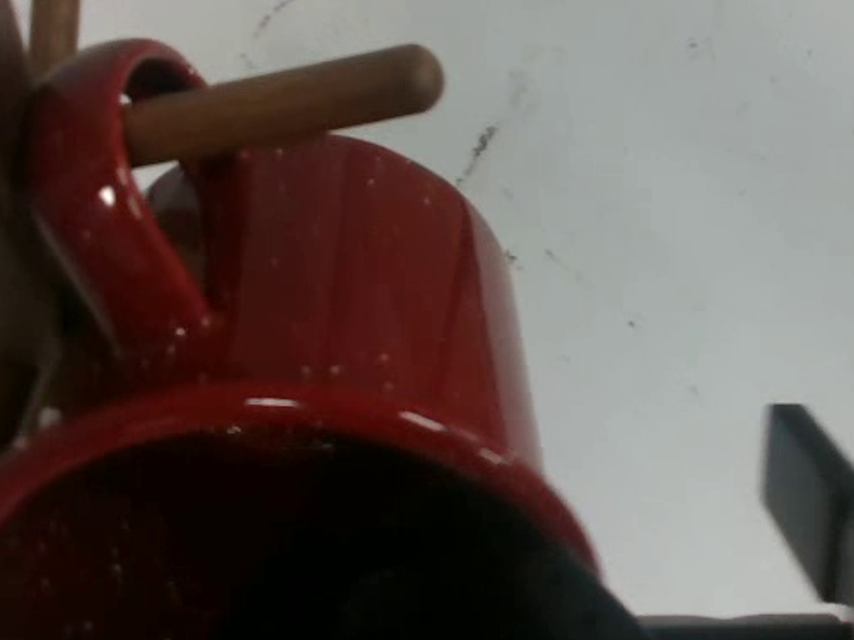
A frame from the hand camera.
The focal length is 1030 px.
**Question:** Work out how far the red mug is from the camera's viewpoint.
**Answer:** 158 millimetres

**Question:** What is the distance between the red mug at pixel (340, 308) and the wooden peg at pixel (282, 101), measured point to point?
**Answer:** 35 millimetres

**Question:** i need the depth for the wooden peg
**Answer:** 138 millimetres

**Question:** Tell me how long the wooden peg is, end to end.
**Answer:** 46 millimetres

